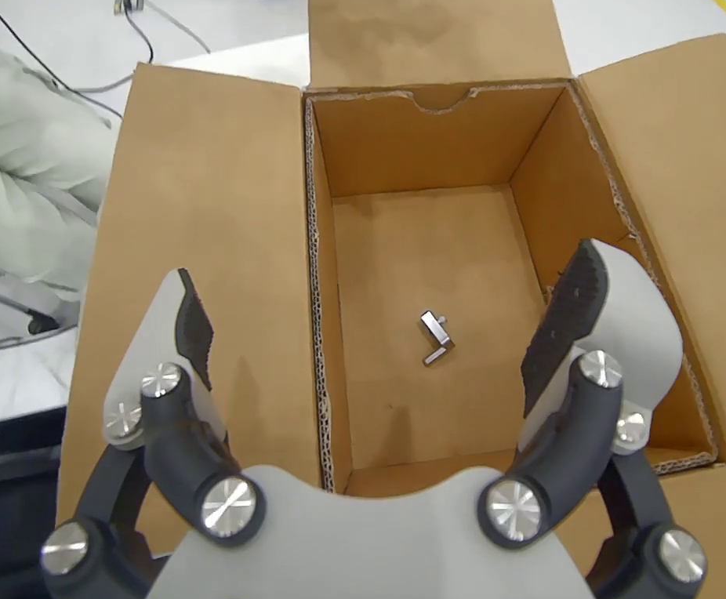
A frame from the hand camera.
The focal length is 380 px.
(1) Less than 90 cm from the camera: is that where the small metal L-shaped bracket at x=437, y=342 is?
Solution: yep
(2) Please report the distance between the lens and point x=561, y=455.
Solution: 6.6 cm
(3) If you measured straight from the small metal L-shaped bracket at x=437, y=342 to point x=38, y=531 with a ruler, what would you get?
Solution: 64.5 cm
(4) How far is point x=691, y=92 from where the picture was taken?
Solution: 24.2 cm
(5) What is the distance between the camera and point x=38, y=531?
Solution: 56.7 cm
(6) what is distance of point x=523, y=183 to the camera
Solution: 39.5 cm
